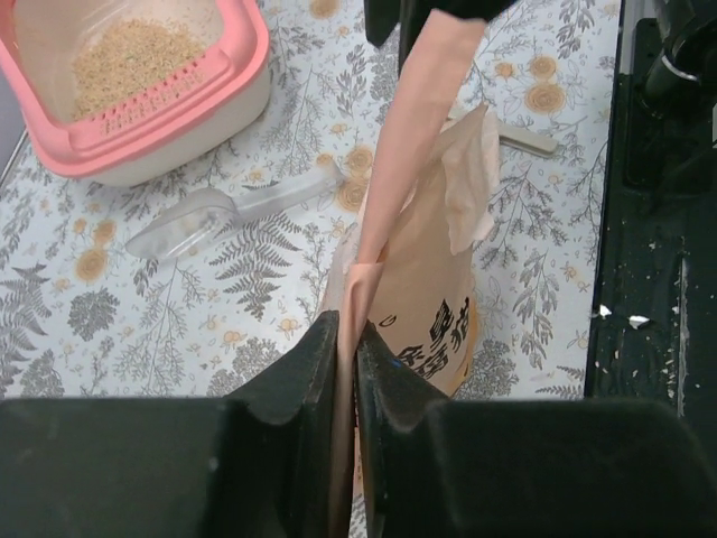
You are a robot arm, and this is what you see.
Suppose the left side of the image were blacked out. Would the part of the litter box at column 146, row 135 be hidden? Answer in JSON.
Answer:
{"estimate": "yes"}
Cropping away the half of the image without the part of the flowery cloth at column 101, row 322, which half would be kept, right or left? Answer in JSON.
Answer:
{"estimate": "left"}
Which side border of the image, left or right, has more space between it and the flowery cloth at column 101, row 322? Answer in JSON.
Answer:
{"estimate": "right"}
Would the litter box at column 146, row 135 be on the left or right hand side of a person looking over the camera's shoulder? Answer in JSON.
Answer:
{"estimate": "left"}
